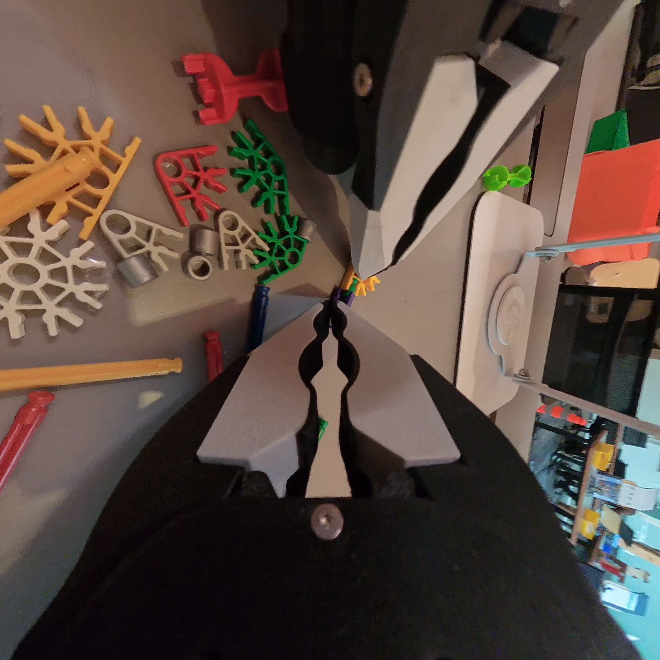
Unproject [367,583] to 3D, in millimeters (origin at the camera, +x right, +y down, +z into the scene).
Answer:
(6, 39, 42)

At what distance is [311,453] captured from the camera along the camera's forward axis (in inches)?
3.06

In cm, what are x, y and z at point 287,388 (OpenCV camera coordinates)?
(-1.3, 1.7, 8.2)

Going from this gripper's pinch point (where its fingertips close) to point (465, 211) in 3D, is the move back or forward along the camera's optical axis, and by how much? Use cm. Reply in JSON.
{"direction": "forward", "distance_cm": 7.5}

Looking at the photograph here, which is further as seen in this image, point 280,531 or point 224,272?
point 224,272

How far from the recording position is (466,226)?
23.3cm

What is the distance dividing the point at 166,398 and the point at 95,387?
0.02 m

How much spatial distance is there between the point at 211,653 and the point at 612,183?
1771 mm

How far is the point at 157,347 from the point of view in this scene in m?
0.11

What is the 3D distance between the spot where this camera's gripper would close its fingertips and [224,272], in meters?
0.06

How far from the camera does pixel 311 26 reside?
0.07 meters

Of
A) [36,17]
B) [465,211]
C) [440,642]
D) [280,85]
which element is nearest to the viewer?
[440,642]

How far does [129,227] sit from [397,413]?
10.8 cm

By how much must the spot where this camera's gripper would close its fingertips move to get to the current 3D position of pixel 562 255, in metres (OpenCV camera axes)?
(0.332, -0.092, 0.244)

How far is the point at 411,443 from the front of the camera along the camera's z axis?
67 mm

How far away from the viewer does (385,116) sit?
0.220 feet

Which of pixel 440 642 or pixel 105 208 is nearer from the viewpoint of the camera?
pixel 440 642

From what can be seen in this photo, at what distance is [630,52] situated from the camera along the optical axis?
153.3cm

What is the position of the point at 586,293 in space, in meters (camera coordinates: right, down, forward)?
(0.923, -0.133, 0.997)

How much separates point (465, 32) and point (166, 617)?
0.12 meters

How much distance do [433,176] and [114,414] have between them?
0.512 ft

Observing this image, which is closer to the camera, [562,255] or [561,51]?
[561,51]

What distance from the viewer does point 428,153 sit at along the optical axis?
86mm

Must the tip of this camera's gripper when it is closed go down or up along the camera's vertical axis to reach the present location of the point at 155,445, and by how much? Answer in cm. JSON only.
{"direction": "down", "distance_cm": 4.2}

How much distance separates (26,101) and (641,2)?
287.4 centimetres

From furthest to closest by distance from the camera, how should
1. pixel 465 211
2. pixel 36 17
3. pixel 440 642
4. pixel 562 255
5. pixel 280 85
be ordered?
pixel 562 255
pixel 465 211
pixel 280 85
pixel 36 17
pixel 440 642

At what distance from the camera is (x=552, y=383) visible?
1.11 meters
